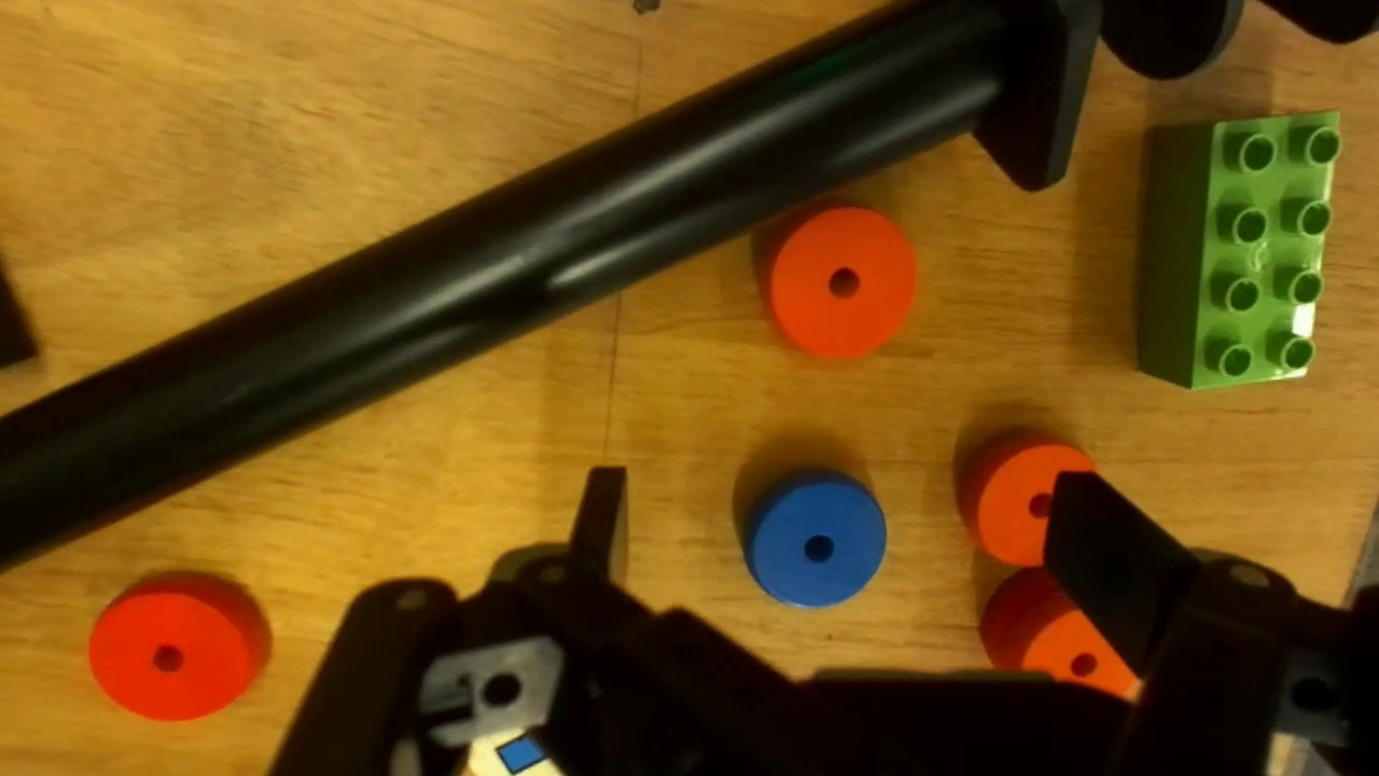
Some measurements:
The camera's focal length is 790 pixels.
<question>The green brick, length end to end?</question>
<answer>My estimate is 0.060m.</answer>
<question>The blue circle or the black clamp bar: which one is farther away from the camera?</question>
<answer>The blue circle is deeper.</answer>
